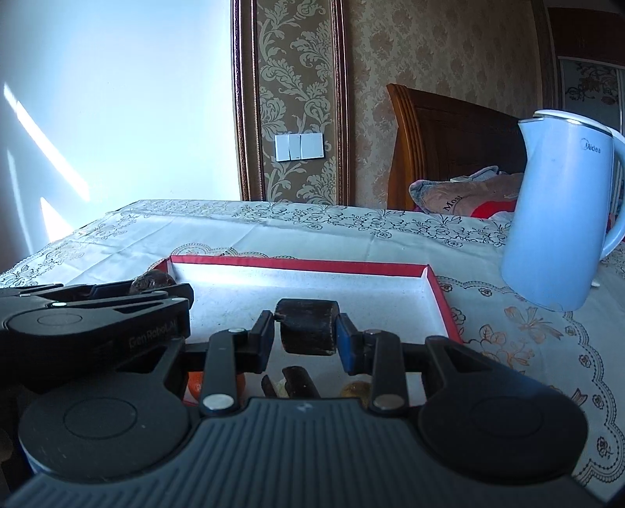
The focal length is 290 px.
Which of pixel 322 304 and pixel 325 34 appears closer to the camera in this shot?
pixel 322 304

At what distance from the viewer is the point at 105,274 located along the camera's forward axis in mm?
375

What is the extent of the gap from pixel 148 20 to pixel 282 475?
3.655ft

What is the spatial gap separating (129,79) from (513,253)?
1.077 m

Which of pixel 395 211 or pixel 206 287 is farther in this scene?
pixel 395 211

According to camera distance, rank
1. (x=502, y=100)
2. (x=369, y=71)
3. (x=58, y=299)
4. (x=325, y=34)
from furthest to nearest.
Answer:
(x=502, y=100), (x=369, y=71), (x=325, y=34), (x=58, y=299)

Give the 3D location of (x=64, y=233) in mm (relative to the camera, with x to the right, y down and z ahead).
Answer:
(-855, -49, 778)

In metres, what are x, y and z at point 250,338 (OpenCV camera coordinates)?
(-0.019, 0.033, 0.101)

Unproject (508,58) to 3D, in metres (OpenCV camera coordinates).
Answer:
(1.439, -1.324, 1.332)

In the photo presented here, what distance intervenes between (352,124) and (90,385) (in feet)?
3.766

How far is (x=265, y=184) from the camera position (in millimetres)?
960

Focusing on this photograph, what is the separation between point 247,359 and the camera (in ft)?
0.301

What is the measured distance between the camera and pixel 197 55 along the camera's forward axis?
74.3 cm

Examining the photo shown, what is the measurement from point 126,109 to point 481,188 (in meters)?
1.364

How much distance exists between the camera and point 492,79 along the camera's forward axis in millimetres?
1320

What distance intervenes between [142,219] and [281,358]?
54.0 centimetres

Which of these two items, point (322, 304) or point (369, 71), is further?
point (369, 71)

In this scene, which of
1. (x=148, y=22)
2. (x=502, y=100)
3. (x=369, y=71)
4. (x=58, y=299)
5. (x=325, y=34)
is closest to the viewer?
(x=58, y=299)

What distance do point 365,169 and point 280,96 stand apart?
471 millimetres

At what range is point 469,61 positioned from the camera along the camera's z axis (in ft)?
3.941

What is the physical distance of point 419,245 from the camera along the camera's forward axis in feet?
1.404

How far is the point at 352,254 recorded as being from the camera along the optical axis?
1.344ft

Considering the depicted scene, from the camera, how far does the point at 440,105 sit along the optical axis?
1.138m
